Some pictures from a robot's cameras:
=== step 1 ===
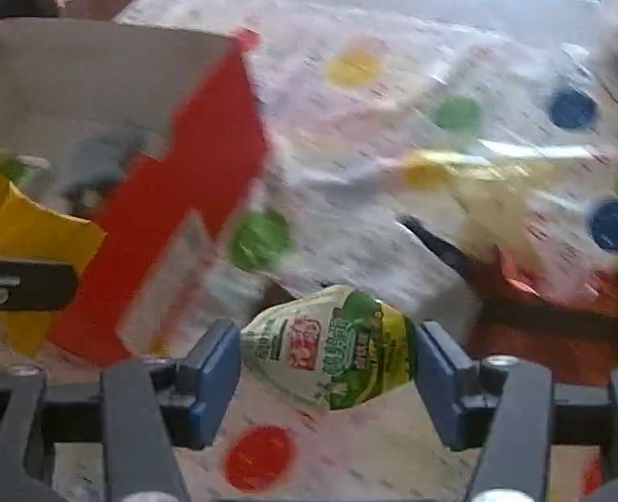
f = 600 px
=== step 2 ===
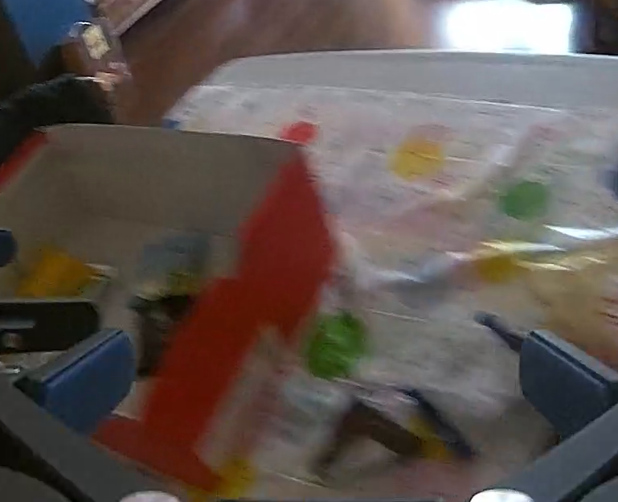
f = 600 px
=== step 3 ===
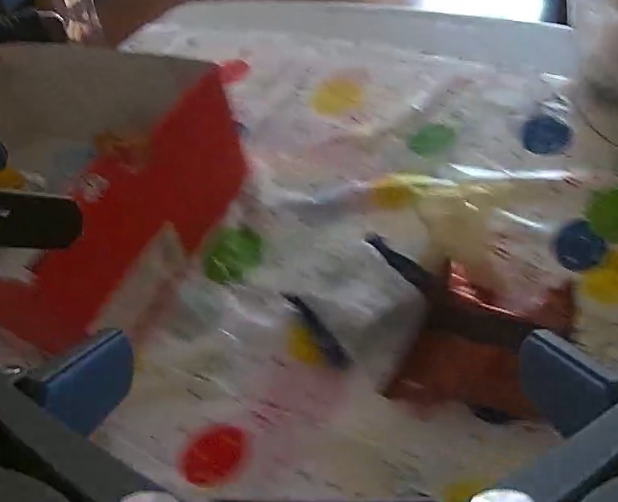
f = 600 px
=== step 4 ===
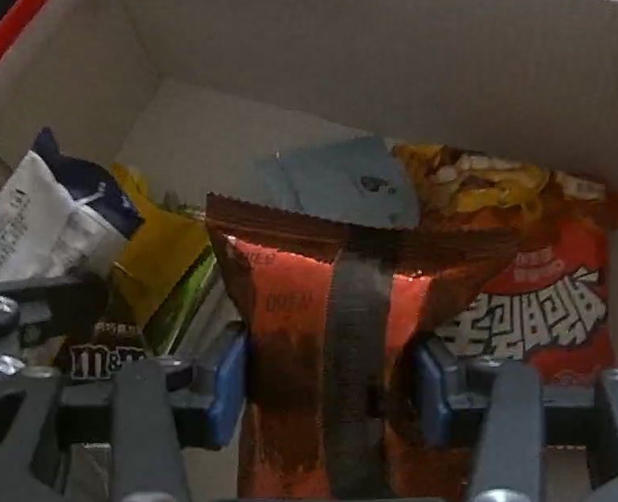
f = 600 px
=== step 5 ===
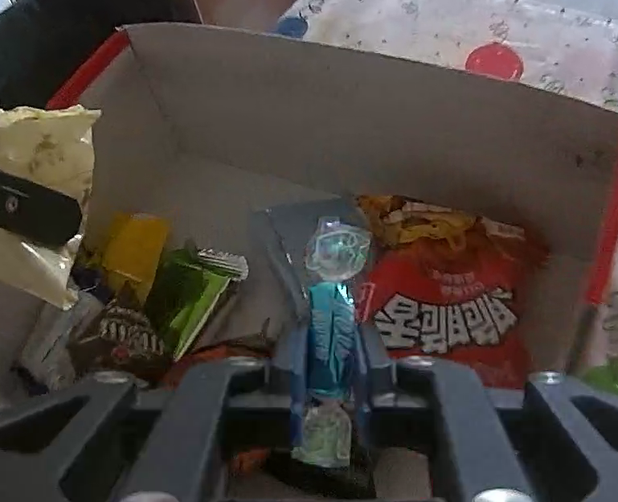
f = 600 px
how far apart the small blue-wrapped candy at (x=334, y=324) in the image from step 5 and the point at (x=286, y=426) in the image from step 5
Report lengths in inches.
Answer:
roughly 1.5 inches
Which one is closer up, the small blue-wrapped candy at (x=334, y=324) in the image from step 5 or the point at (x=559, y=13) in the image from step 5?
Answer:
the small blue-wrapped candy at (x=334, y=324) in the image from step 5
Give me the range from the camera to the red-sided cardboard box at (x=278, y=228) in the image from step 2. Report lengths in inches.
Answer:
roughly 14.7 inches
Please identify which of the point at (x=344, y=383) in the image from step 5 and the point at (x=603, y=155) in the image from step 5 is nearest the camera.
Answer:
the point at (x=344, y=383) in the image from step 5
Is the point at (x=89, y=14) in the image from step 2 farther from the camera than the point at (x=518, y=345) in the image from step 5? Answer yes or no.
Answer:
yes
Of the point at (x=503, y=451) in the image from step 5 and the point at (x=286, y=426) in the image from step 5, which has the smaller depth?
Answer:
the point at (x=503, y=451) in the image from step 5
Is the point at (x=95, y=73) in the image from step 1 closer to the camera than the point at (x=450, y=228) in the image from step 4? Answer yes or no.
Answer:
no
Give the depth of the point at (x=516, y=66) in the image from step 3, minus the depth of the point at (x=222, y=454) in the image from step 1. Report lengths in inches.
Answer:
8.6 inches
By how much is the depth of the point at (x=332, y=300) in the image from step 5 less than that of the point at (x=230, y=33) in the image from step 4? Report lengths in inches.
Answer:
5.1 inches
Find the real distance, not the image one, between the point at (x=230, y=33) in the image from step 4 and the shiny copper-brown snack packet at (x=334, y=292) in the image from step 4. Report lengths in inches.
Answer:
roughly 6.7 inches
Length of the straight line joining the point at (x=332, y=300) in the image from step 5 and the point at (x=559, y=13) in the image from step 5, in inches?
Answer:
roughly 15.3 inches
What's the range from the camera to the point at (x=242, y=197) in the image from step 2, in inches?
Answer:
roughly 18.0 inches
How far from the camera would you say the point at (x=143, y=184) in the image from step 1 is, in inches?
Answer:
roughly 12.7 inches
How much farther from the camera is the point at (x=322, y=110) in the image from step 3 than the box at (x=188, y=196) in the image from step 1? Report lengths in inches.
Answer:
6.5 inches
